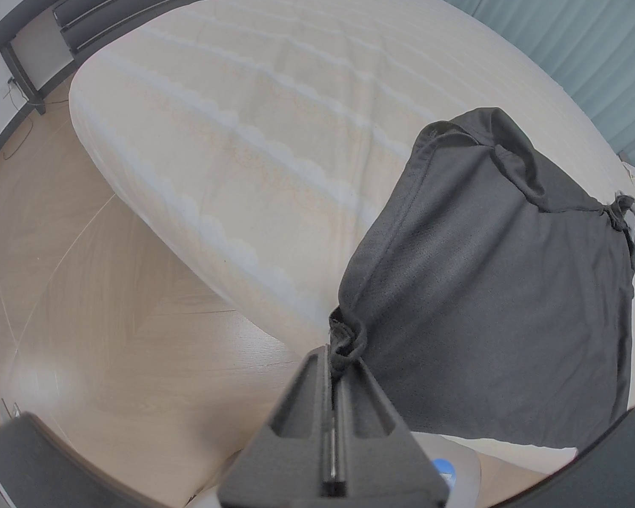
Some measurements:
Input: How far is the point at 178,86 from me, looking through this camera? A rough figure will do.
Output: Roughly 17 cm.
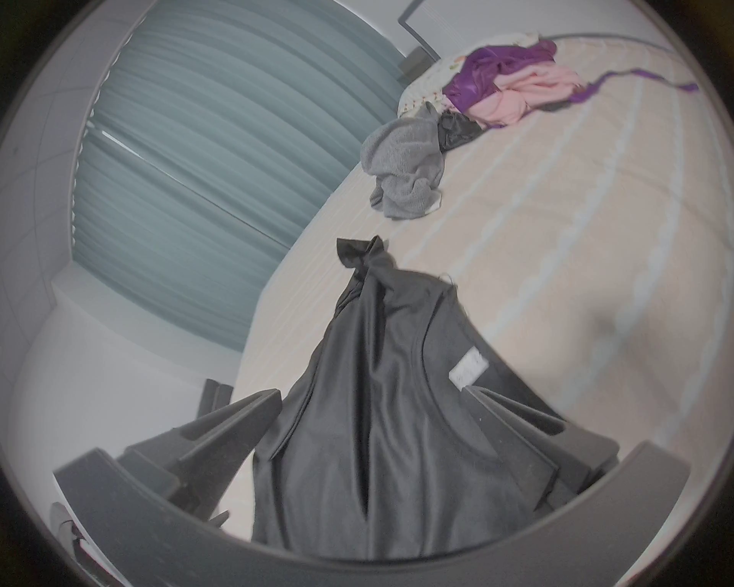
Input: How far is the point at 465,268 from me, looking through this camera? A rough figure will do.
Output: Roughly 19 cm.
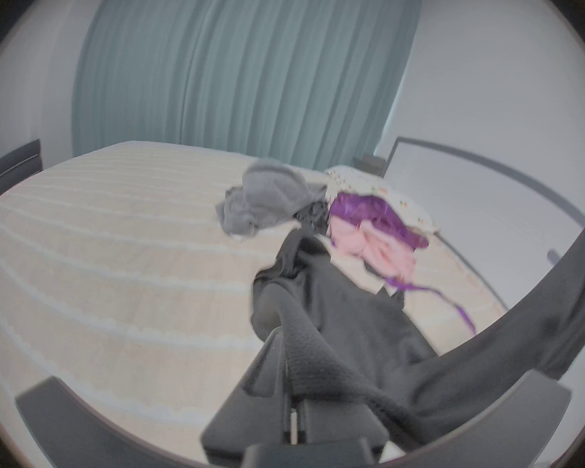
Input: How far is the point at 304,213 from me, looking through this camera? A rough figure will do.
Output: Roughly 44 cm.
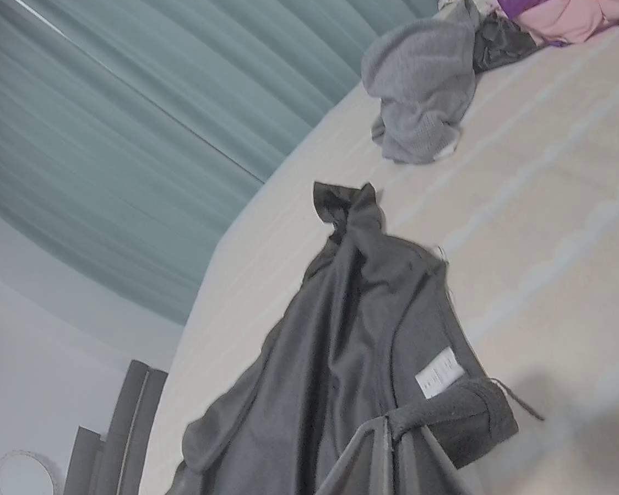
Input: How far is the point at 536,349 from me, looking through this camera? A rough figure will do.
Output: Roughly 11 cm.
